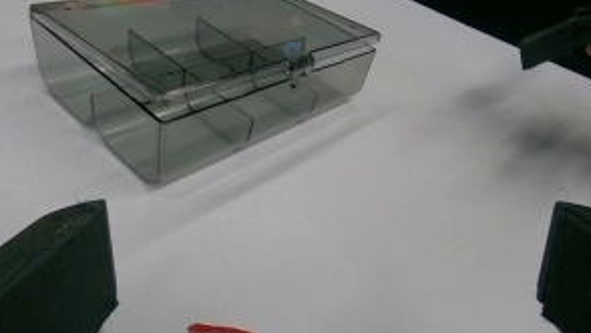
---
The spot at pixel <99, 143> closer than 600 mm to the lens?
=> Yes
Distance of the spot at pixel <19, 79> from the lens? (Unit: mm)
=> Close to 271 mm.
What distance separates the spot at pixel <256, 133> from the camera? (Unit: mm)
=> 260 mm from the camera.
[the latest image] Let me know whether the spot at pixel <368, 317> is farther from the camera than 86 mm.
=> Yes
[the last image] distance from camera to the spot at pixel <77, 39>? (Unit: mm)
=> About 222 mm.
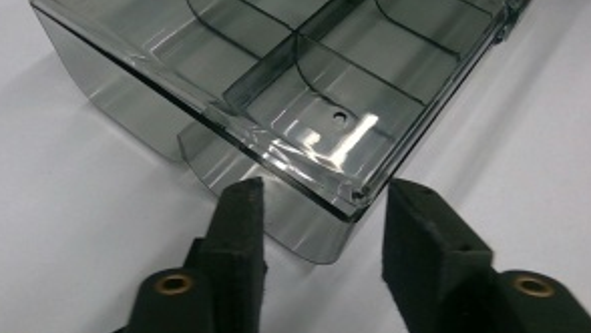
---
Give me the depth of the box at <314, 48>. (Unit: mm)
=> Looks like 188 mm.
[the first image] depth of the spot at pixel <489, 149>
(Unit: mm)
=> It's roughly 339 mm from the lens.
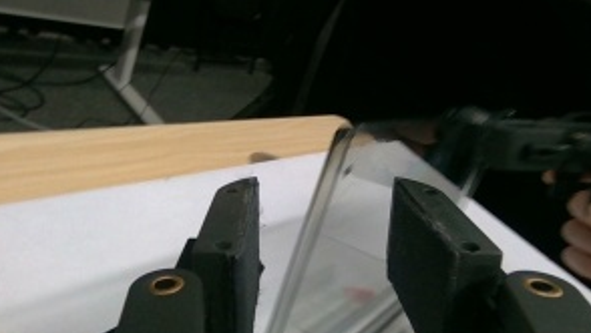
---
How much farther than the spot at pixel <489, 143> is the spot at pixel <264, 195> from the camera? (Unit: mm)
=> Roughly 136 mm.
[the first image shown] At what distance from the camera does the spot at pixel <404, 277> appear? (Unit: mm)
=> About 219 mm.
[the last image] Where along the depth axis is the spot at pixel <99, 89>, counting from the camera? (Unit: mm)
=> The camera is 1771 mm from the spot at pixel <99, 89>.
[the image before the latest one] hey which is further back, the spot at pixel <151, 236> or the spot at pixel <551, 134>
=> The more distant is the spot at pixel <551, 134>.
